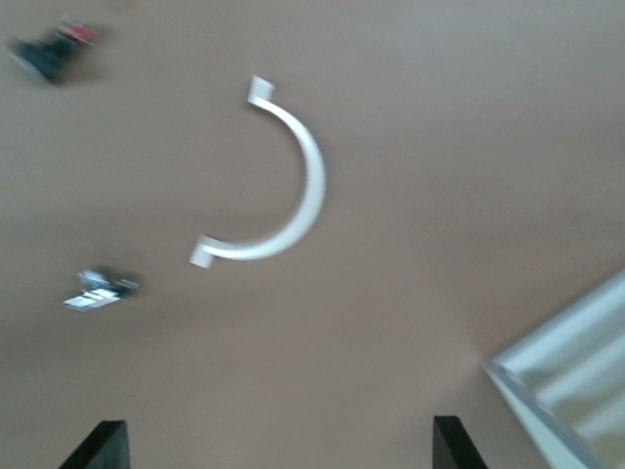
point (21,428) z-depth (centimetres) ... 55.8
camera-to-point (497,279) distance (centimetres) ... 59.0
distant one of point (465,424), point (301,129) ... point (465,424)
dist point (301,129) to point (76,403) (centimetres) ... 38.0
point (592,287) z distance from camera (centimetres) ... 60.8
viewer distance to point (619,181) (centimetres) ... 58.0
